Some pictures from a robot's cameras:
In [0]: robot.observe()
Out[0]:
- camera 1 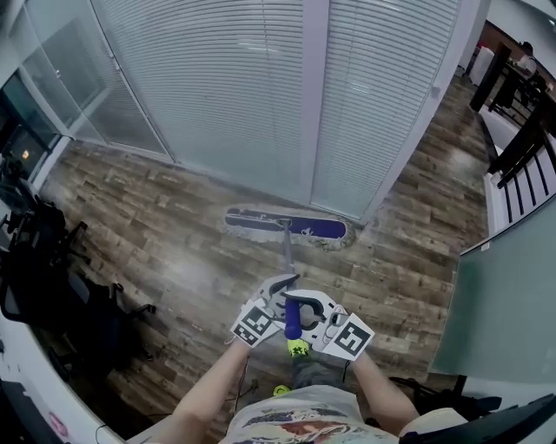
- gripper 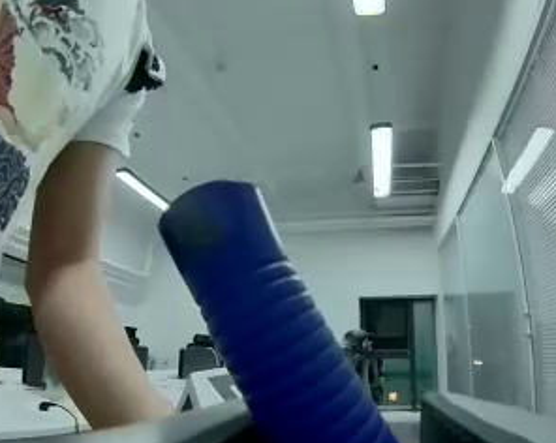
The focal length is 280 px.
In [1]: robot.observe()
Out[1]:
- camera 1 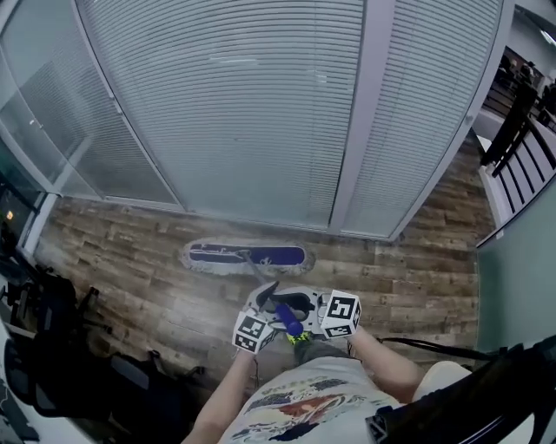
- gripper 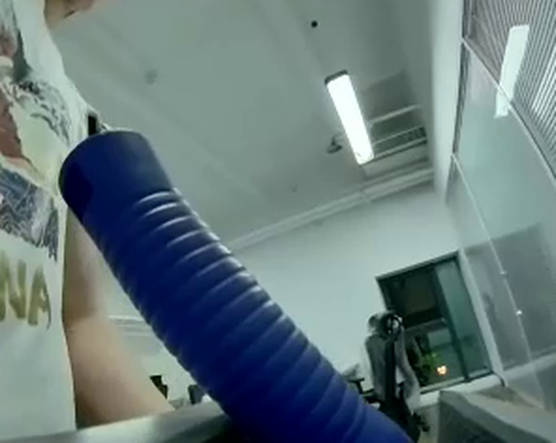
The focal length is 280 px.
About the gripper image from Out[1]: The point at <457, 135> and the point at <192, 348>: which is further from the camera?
point at <457, 135>
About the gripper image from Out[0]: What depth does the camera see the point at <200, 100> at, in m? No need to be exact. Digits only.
3.3
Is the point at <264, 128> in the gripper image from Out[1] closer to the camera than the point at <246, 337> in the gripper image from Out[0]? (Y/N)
N.
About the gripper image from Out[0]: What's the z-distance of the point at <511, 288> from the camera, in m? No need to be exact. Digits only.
1.3
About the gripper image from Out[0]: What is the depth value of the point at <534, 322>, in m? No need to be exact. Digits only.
1.0
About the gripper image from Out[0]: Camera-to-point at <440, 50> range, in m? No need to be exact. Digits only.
2.2
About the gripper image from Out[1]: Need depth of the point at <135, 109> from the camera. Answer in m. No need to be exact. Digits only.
2.9
